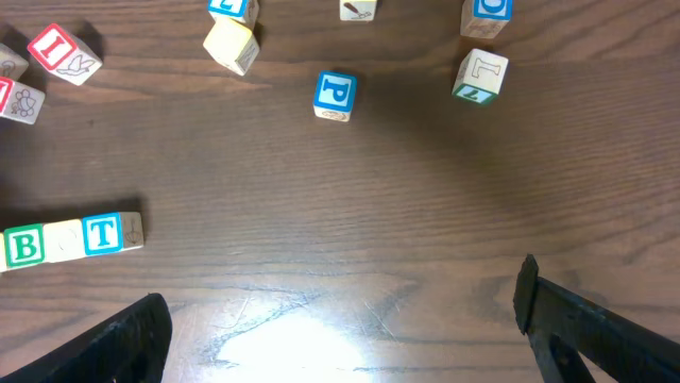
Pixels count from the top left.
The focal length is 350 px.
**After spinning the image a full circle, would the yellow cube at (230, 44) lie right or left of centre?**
Left

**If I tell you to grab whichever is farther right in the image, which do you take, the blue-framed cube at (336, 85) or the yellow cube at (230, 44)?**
The blue-framed cube

